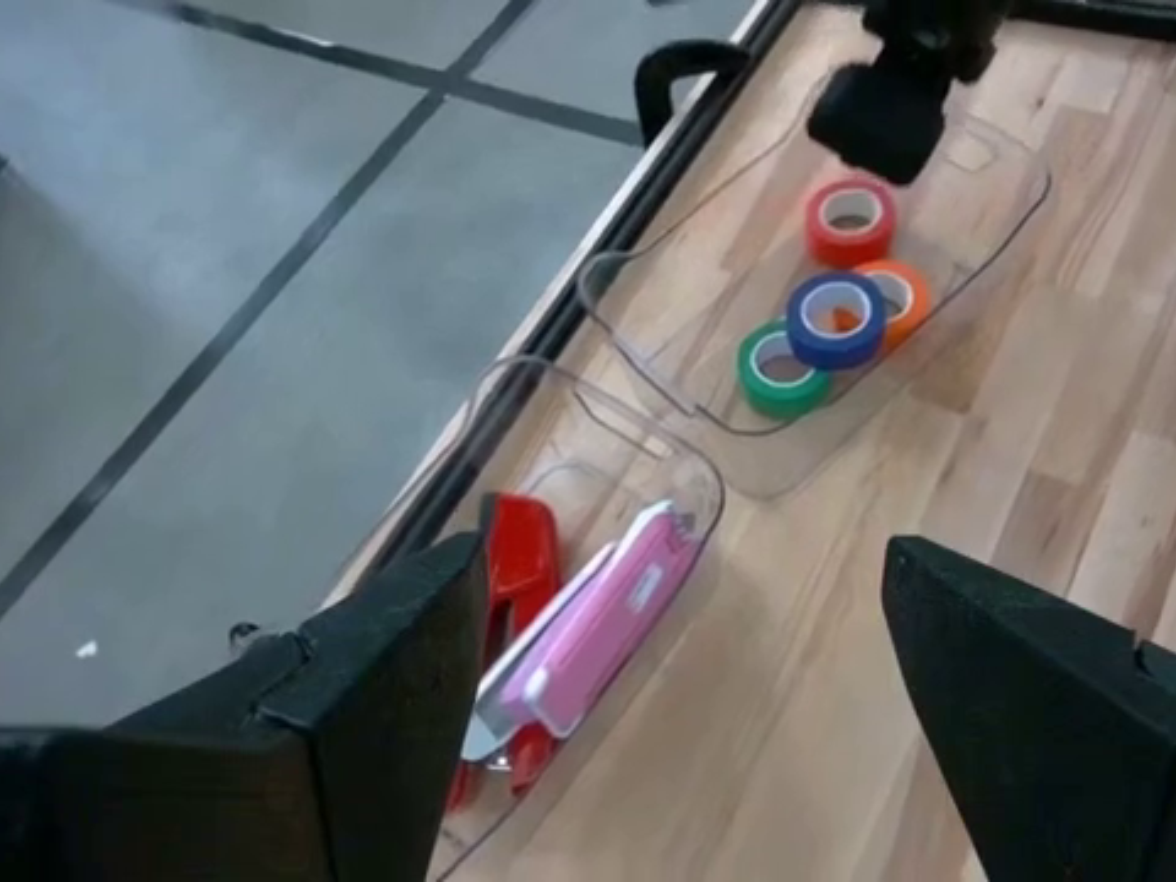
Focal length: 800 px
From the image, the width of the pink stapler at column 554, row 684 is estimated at 4.1 centimetres.
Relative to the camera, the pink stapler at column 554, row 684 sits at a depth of 35.8 centimetres.
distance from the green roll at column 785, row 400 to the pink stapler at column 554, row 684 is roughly 24.6 centimetres
